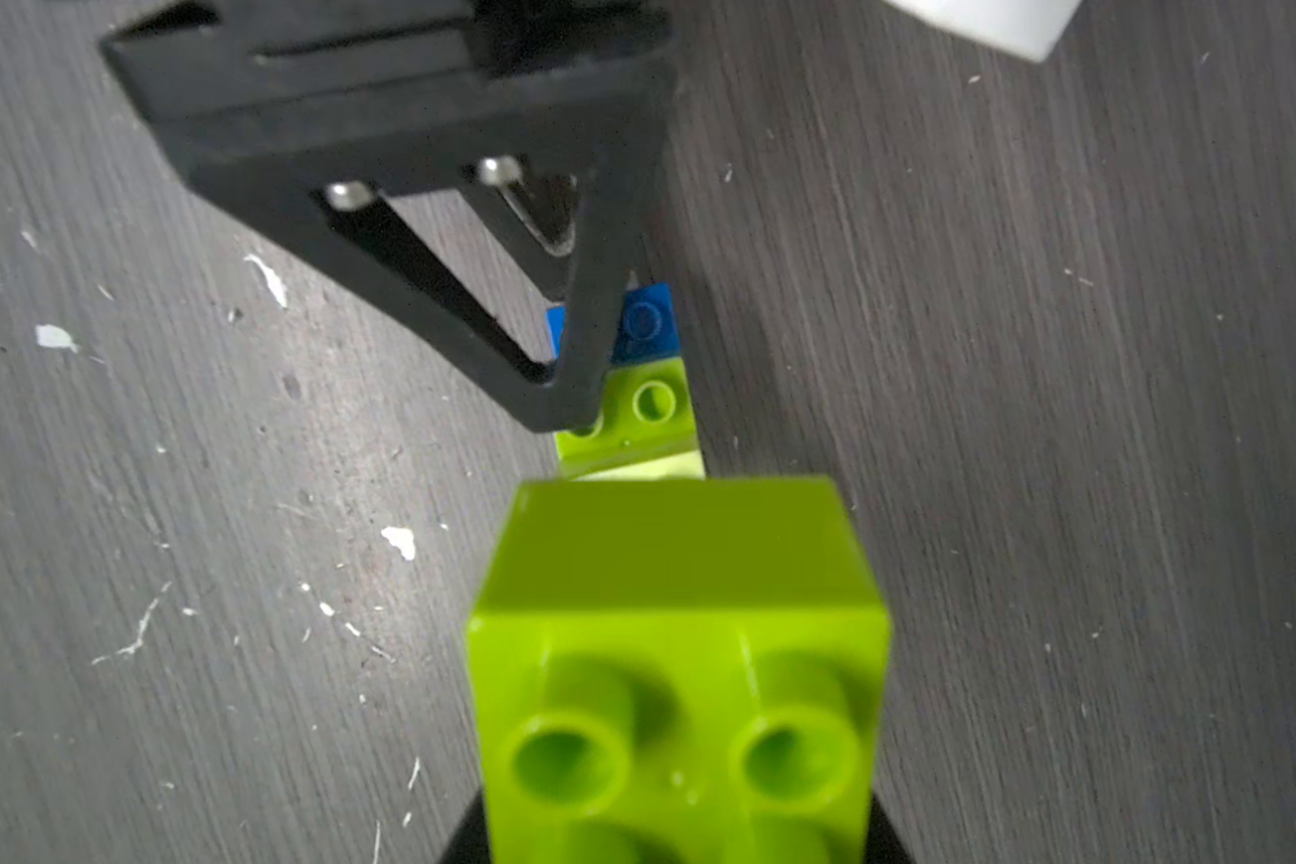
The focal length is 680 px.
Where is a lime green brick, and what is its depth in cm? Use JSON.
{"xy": [679, 627], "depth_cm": 5.7}
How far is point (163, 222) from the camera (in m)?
0.183
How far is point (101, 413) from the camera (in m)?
0.187
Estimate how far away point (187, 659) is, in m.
0.193
